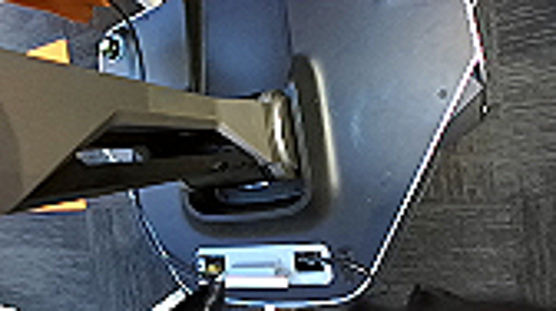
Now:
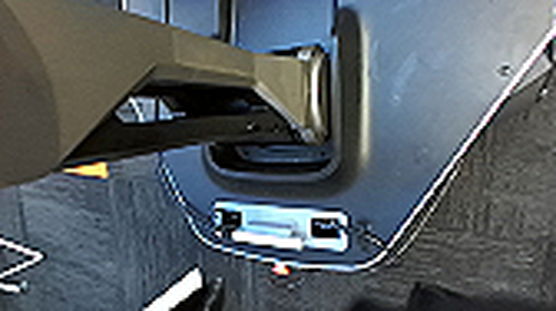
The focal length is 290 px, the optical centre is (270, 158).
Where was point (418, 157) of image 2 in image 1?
[383, 180]
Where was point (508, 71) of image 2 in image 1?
[445, 94]
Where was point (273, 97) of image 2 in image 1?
[236, 136]
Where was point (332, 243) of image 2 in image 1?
[316, 276]
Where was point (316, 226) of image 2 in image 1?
[299, 262]
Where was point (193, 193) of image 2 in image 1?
[174, 242]
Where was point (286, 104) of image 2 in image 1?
[251, 141]
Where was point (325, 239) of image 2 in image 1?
[310, 273]
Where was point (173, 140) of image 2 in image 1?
[137, 180]
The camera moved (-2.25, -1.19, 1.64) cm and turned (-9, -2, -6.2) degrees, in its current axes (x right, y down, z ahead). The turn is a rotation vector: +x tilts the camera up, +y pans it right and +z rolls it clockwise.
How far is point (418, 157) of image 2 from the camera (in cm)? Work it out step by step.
Same point in image 1: (383, 180)
Lens distortion: small
With the camera's turn undone = (383, 180) rotated by (9, 2, 6.2) degrees = (394, 147)
Parallax in x = 394 − 418 = -24 px
Pixels from centre = 394 − 270 = 124 px
Depth = (focal length × move right − pixels from centre × move ahead) / parallax = (290 × (-2.25) − 124 × 1.64) / (-24) = (-652.5 − 203.36) / (-24) = -855.86 / (-24) = 35.7 cm
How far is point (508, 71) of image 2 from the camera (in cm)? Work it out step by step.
Same point in image 1: (445, 94)
Lens distortion: small
With the camera's turn undone = (445, 94) rotated by (9, 2, 6.2) degrees = (476, 64)
Parallax in x = 476 − 508 = -32 px
Pixels from centre = 476 − 270 = 206 px
Depth = (focal length × move right − pixels from centre × move ahead) / parallax = (290 × (-2.25) − 206 × 1.64) / (-32) = (-652.5 − 337.84) / (-32) = -990.34 / (-32) = 30.9 cm
